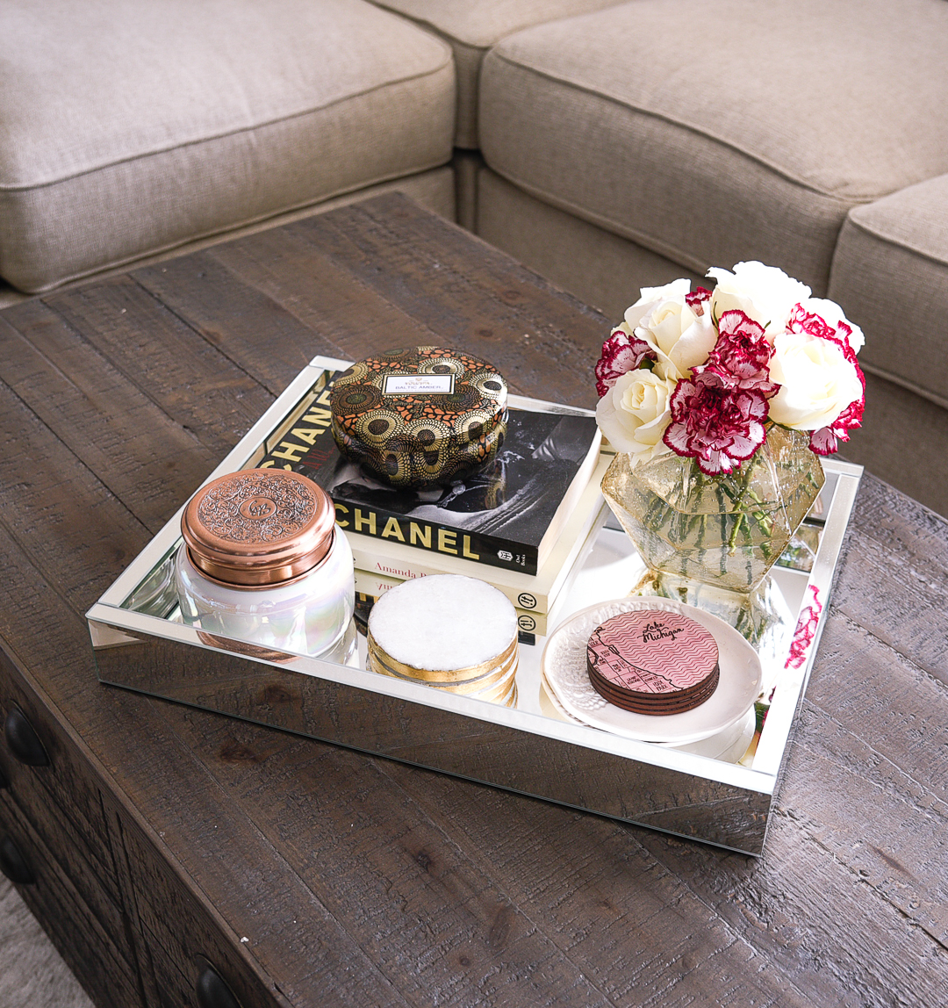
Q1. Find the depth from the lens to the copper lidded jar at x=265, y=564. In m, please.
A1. 0.938

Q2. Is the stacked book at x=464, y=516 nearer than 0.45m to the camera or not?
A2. no

